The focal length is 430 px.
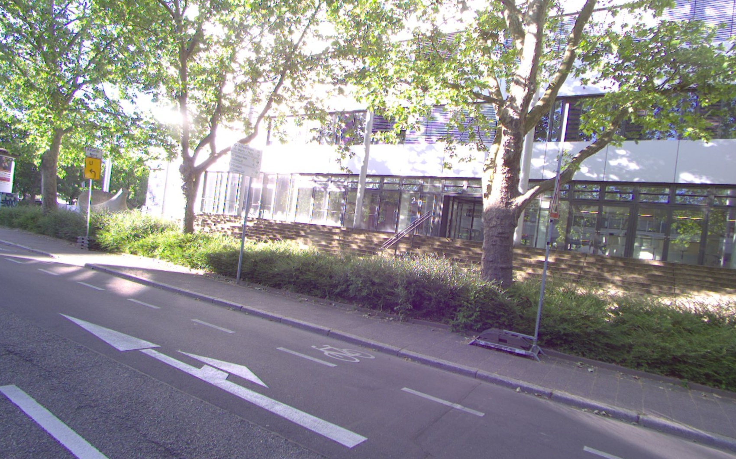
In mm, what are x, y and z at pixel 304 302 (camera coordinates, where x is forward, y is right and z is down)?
(9737, -1459, 1627)

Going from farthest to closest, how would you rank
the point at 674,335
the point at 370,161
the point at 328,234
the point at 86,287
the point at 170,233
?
the point at 370,161
the point at 328,234
the point at 170,233
the point at 86,287
the point at 674,335

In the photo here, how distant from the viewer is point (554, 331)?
24.3ft

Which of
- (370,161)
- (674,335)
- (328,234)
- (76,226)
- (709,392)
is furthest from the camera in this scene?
(370,161)

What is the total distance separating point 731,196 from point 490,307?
14.7 meters

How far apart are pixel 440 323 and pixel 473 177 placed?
1440cm

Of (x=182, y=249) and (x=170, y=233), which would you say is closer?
(x=182, y=249)

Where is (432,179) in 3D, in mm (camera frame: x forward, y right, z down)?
(23069, 3463, -2602)

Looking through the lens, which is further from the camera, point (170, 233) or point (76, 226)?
point (76, 226)

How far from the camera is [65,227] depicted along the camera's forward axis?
54.9 ft

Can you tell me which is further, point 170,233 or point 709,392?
point 170,233

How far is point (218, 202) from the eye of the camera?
29.2 metres

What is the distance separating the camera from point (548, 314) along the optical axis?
25.3 feet

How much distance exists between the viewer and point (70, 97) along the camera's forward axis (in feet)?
65.0

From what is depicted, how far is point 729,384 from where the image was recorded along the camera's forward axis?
6247 millimetres

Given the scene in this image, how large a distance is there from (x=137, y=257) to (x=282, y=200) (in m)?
26.0

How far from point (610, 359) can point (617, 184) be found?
1397cm

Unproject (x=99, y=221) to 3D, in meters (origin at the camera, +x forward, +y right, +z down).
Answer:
(15.83, -9.98, -0.30)

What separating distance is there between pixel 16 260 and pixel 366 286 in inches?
376

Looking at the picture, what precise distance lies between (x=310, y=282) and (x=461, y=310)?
12.7 ft

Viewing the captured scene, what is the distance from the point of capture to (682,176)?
56.5 ft

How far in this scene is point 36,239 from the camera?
55.3 feet

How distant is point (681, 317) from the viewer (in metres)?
7.51
